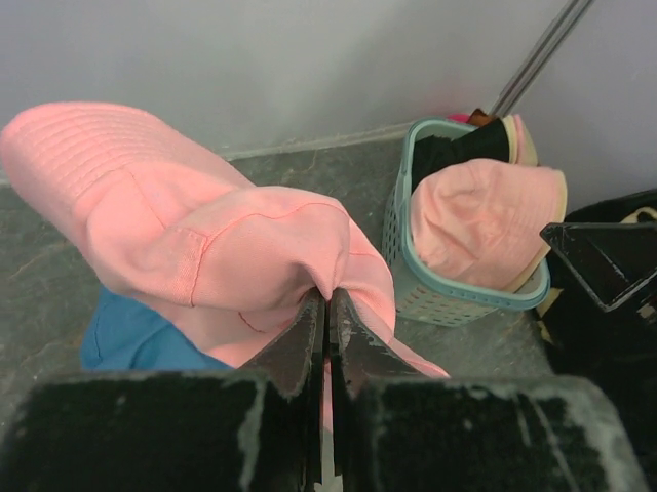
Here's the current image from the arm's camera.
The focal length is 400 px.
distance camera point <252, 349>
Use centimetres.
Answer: Estimated at 16.5cm.
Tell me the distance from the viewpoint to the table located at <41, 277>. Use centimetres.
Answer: Close to 53.4cm.
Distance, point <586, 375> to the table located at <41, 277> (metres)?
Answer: Best guess: 0.796m.
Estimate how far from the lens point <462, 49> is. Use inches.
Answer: Somewhere near 27.4in.
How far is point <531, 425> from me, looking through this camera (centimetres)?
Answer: About 3.1cm from the camera.
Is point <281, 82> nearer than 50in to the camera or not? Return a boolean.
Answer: true
